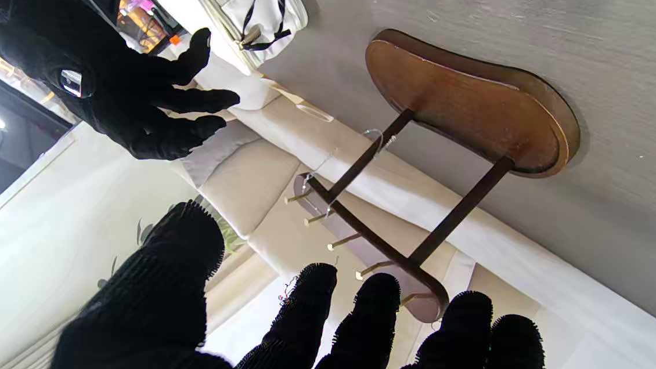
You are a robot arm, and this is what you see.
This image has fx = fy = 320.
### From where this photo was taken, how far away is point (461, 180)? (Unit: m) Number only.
0.466

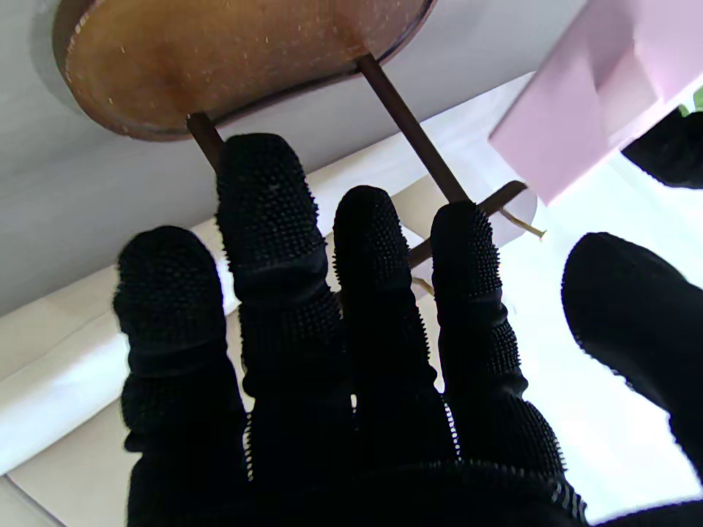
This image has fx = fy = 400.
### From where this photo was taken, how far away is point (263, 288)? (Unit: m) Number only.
0.075

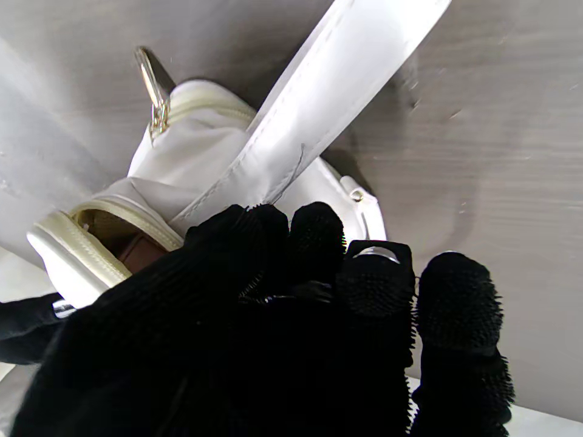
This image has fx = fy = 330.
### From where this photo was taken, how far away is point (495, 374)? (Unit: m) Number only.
0.097

